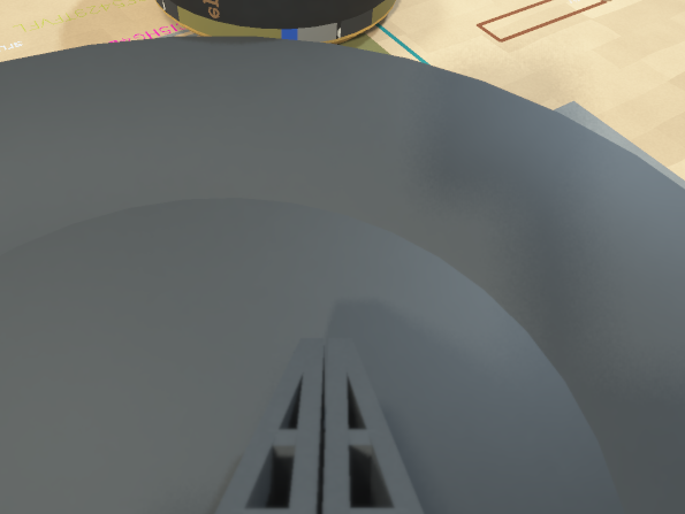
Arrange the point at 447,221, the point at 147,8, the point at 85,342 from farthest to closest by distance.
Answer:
the point at 147,8 → the point at 447,221 → the point at 85,342

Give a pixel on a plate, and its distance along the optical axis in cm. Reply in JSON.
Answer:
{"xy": [328, 224], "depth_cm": 14.5}

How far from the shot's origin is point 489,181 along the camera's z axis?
0.485 feet

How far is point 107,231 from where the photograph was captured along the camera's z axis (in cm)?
14.0

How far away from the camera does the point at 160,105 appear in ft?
0.517

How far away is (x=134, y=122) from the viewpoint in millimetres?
154

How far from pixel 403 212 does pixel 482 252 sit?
0.069ft

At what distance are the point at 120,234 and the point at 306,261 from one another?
0.043m

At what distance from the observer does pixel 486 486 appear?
10.8cm

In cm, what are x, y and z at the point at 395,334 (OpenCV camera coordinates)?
(1.1, 1.6, 12.7)

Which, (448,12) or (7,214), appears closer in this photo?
(7,214)

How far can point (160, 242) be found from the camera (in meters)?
0.139

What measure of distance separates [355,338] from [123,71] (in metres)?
0.096

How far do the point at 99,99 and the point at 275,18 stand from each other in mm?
57

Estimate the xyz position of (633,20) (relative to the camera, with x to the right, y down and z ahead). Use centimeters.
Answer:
(10.4, -8.4, 22.0)

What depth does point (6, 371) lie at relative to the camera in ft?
0.383

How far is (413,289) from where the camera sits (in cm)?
13.4
